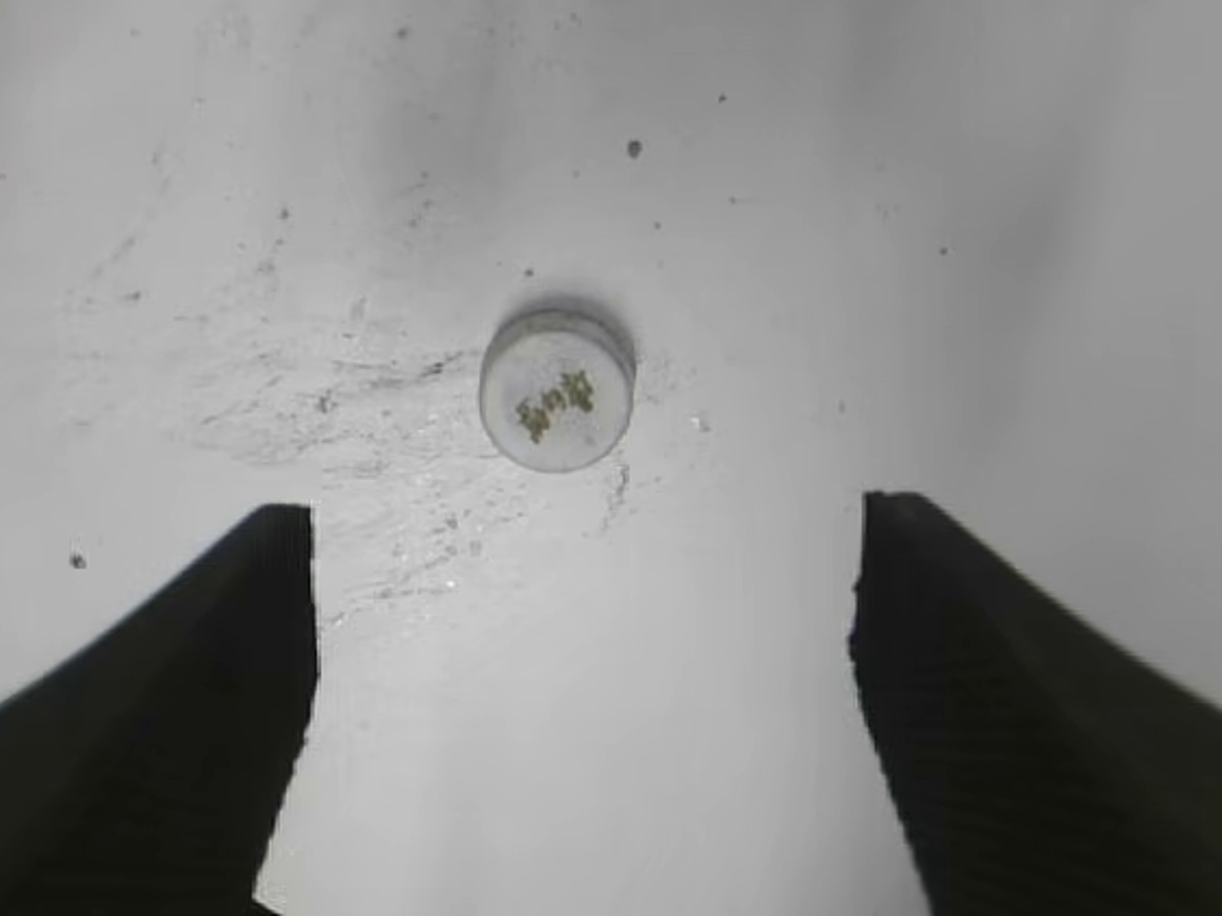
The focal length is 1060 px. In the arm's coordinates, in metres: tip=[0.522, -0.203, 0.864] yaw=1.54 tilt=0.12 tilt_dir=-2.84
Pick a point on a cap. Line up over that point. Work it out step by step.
Cap: at (554, 387)
Where the gripper would land: (603, 359)
Offset right in the picture ≈ -0.009 m
Offset up in the picture ≈ -0.005 m
Picture right, in the arm's axes = (cos(yaw), sin(yaw)) = (cos(1.54), sin(1.54)) = (0.031, 1.000)
Picture up, in the arm's axes = (-sin(yaw), cos(yaw)) = (-1.000, 0.031)
Move = offset right × picture right + offset up × picture up = -0.009 × (0.031, 1.000) + (-0.005) × (-1.000, 0.031) = (0.005, -0.009) m
Target = tip + move = (0.522, -0.203) + (0.005, -0.009) = (0.527, -0.212) m
Length of the move = √(0.005² + (-0.009)²) = 0.010 m
Lined up before moving (within 0.02 m)? 0.010 < 0.02, so yes
